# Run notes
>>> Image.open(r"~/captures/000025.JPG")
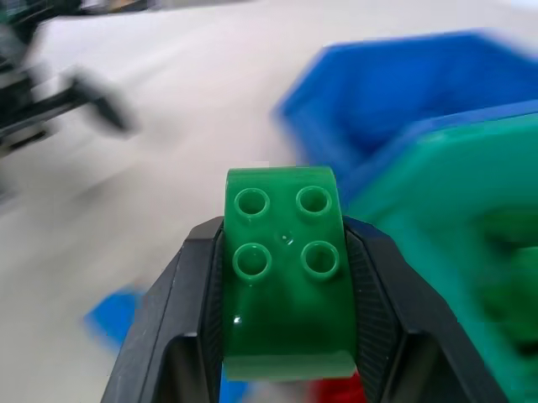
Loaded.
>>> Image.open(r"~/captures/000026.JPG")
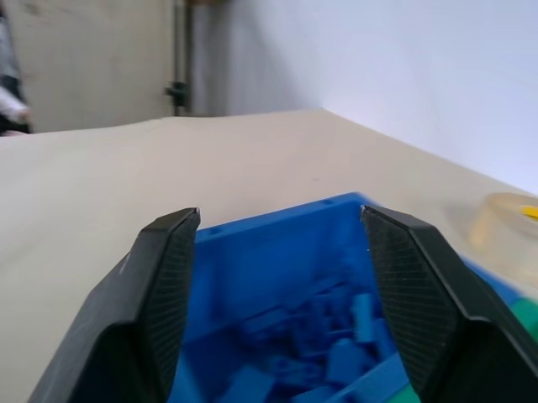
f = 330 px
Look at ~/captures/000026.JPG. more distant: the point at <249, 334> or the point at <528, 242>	the point at <528, 242>
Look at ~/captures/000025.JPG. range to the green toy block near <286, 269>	0.080 m
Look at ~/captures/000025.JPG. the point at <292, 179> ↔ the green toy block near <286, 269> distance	0.026 m
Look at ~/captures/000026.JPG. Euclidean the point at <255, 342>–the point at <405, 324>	0.164 m
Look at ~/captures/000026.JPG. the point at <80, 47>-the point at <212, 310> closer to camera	the point at <212, 310>
